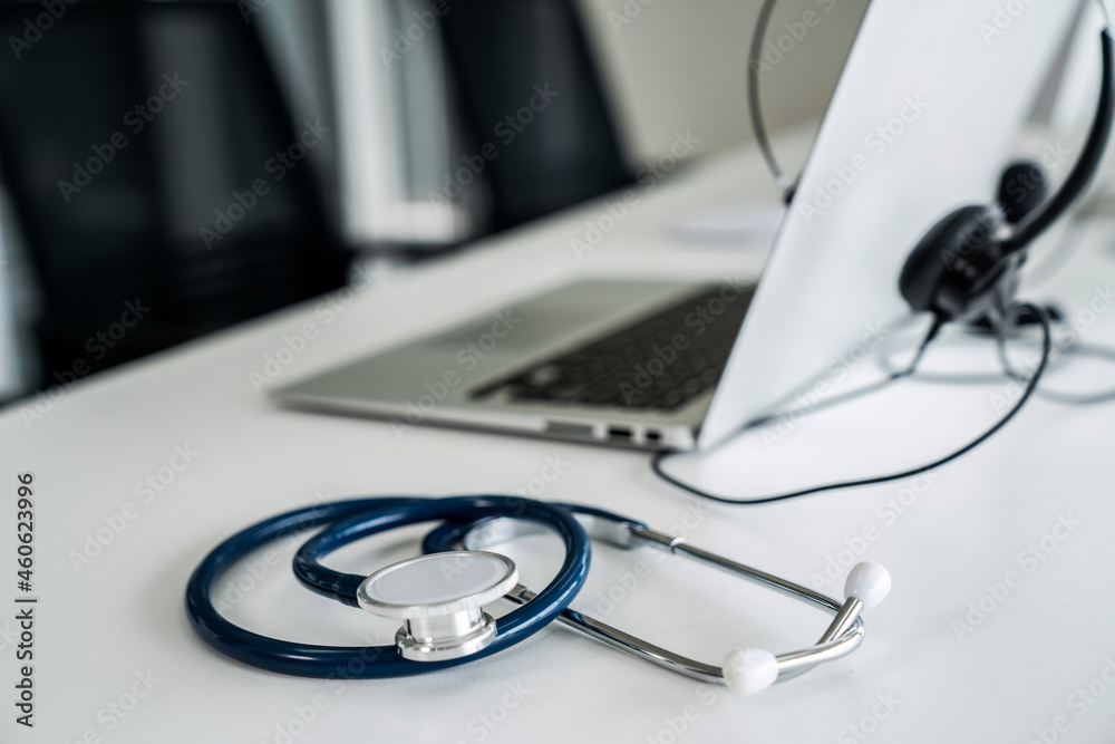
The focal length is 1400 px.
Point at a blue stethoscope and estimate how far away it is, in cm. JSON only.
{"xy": [487, 579], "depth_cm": 40.9}
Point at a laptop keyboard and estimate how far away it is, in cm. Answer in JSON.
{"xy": [641, 359], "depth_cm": 67.4}
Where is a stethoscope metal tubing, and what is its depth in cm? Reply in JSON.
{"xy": [657, 655], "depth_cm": 42.3}
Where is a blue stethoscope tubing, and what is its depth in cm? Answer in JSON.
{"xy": [347, 586], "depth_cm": 42.7}
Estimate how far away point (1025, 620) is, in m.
0.444
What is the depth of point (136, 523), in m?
0.535
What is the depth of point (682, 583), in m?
0.469
